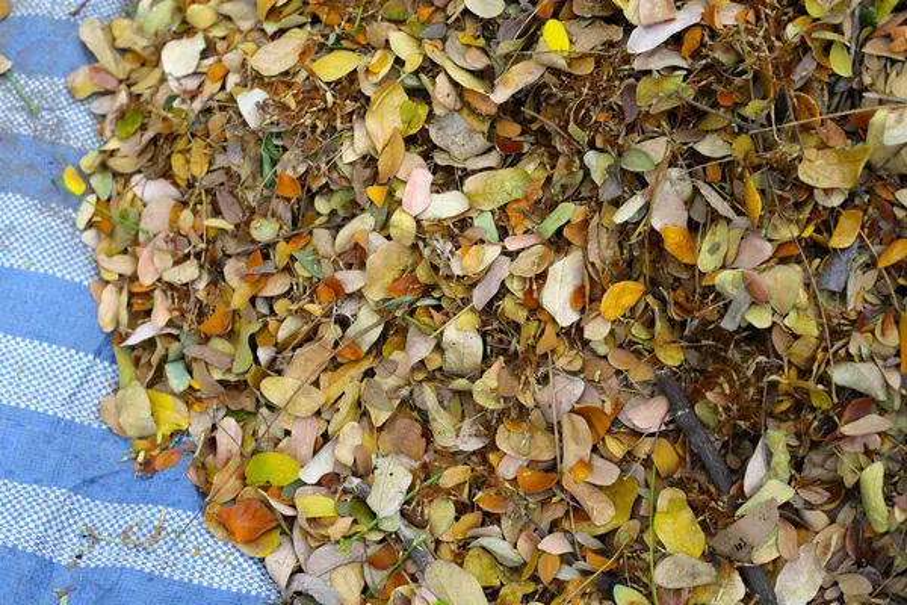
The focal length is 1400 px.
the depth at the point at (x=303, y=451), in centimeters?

90

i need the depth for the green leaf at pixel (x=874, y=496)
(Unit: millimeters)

814

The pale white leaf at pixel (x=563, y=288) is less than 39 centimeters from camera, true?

nope

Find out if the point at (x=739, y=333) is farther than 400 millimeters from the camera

yep

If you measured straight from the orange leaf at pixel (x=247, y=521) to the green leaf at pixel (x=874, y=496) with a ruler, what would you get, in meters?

0.38

